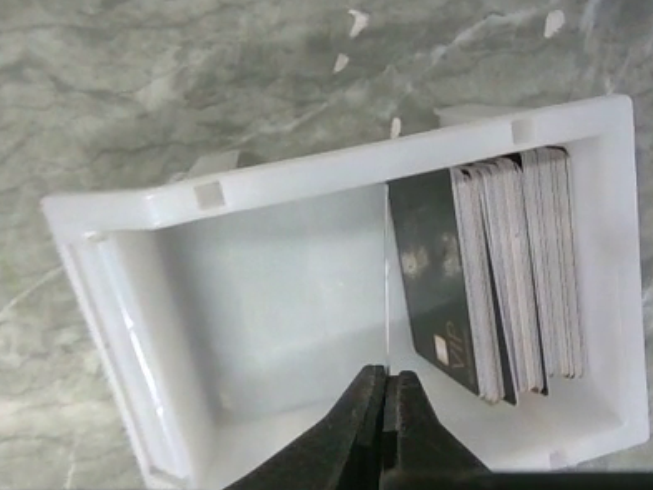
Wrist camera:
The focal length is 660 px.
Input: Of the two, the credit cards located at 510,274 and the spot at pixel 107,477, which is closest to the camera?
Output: The credit cards located at 510,274.
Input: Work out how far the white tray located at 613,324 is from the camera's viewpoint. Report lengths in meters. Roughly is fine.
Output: 0.21 meters.
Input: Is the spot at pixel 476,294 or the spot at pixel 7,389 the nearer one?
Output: The spot at pixel 476,294.
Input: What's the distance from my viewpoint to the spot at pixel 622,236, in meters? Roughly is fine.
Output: 0.20 meters.
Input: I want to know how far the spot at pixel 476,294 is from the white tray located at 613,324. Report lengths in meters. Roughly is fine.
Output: 0.05 meters.
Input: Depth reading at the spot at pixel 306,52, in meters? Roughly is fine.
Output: 0.25 meters.
